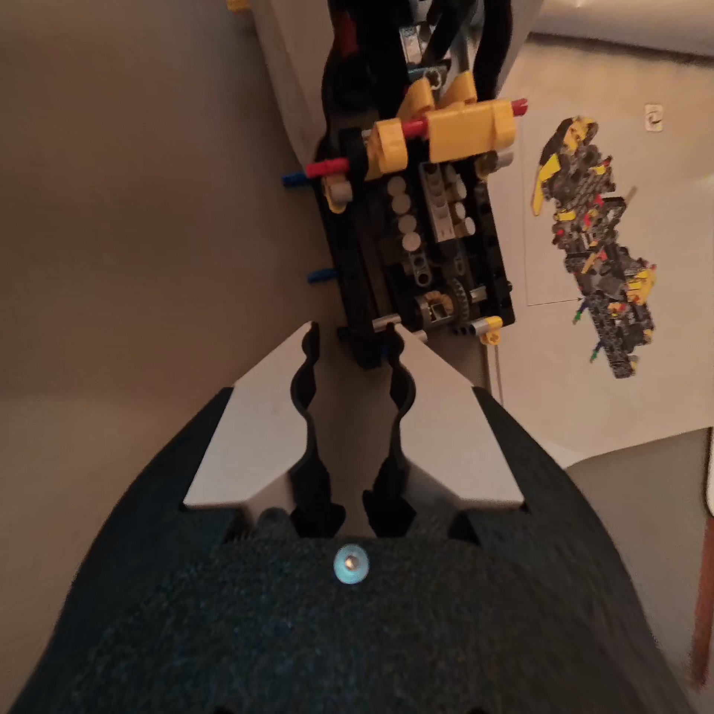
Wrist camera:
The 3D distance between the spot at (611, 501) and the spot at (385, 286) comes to 226mm.
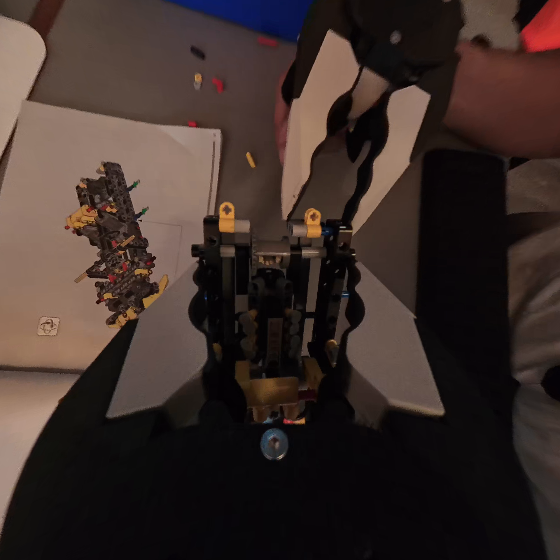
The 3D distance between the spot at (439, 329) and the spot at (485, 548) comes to 264mm.
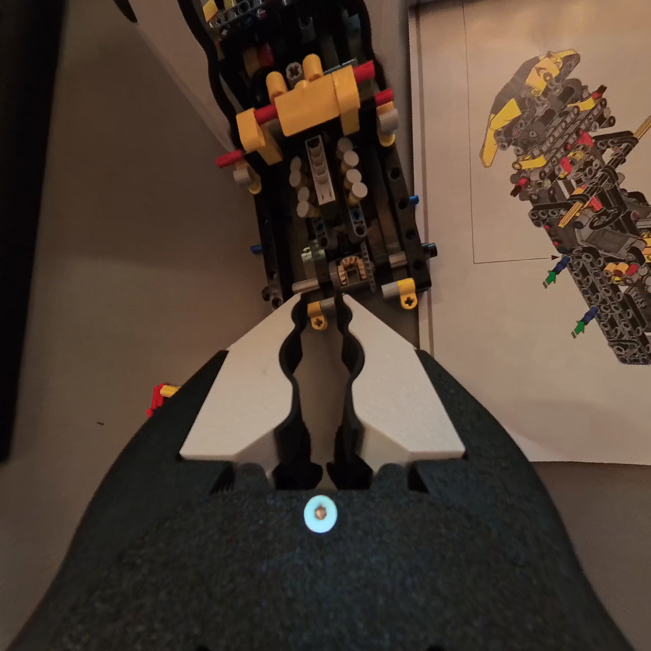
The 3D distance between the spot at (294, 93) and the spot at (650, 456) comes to 237mm.
